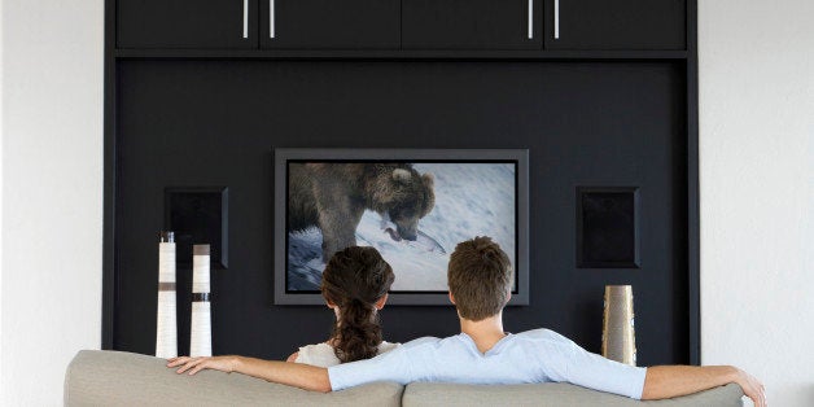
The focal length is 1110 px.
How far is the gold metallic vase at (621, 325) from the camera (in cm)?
509.4
